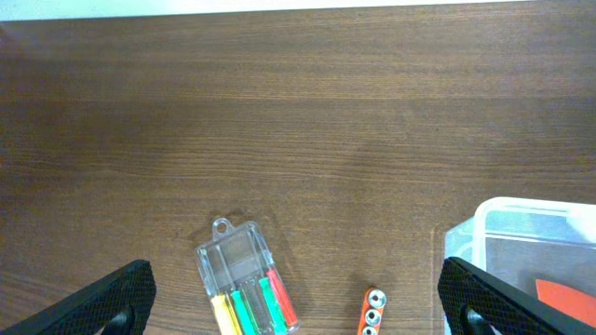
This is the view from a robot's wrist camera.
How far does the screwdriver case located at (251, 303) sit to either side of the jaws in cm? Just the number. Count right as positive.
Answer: -4.6
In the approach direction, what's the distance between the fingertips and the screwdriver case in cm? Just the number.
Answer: 13.8
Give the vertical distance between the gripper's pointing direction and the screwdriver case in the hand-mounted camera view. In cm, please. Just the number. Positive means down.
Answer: 17.9
